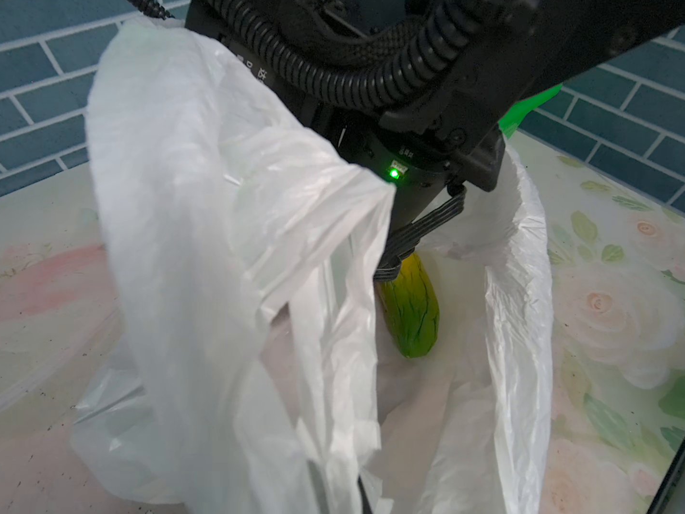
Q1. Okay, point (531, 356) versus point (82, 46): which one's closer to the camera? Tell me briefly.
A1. I'd say point (531, 356).

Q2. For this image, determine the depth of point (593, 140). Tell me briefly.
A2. Around 53.6cm.

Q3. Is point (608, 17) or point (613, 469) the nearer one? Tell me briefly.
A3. Going with point (608, 17).

